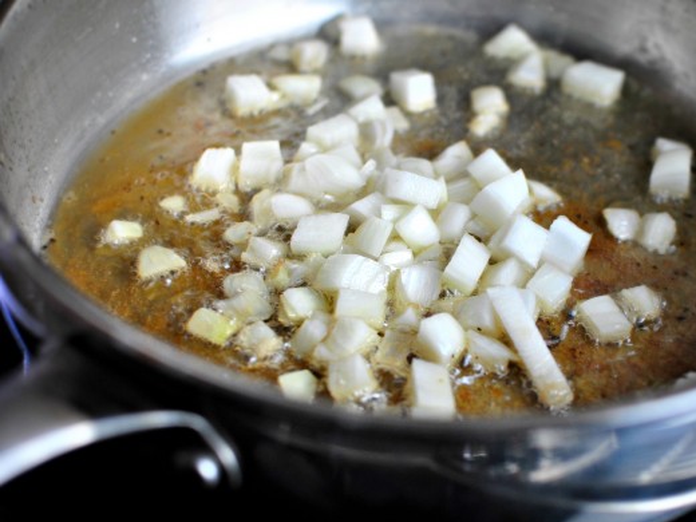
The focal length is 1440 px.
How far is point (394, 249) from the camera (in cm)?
42.8
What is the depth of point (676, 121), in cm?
50.4
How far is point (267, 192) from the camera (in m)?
0.448
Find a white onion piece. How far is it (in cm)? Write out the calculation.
Location: (530, 347)
Opposite edges: (497, 287), (562, 406)
Size in the image = sqrt((562 - 497)^2 + (406 - 287)^2) = 136 px
True size ≈ 3.8 cm
Depth = focal length * true size / size in the image = 1440 * 3.8 / 136 = 40.2 cm
